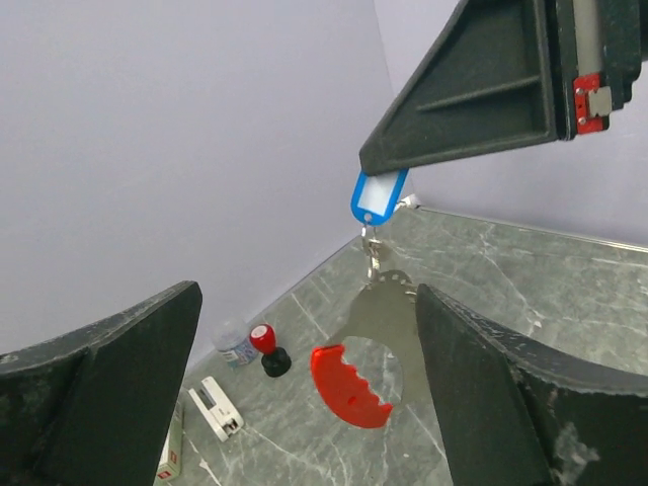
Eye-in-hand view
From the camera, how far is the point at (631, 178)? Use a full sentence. In this image, the depth of the point at (631, 178) is roughly 57.1cm.
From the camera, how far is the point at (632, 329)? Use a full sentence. In this image, the depth of the point at (632, 329) is roughly 46.1cm.
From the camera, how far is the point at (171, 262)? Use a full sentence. In this image, the depth of the point at (171, 262) is roughly 61.4cm.
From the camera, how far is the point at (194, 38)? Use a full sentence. In this image, the depth of the point at (194, 38) is roughly 55.4cm.
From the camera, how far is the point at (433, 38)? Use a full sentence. In this image, the depth of the point at (433, 38) is roughly 67.9cm.
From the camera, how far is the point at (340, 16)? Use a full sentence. In this image, the depth of the point at (340, 16) is roughly 69.1cm.
